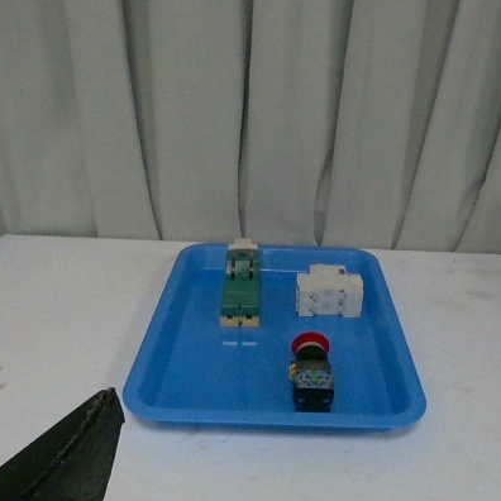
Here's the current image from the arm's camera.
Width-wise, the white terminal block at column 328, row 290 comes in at 2.9 inches.
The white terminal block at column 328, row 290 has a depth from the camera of 22.7 inches.
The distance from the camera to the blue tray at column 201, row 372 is 19.8 inches.
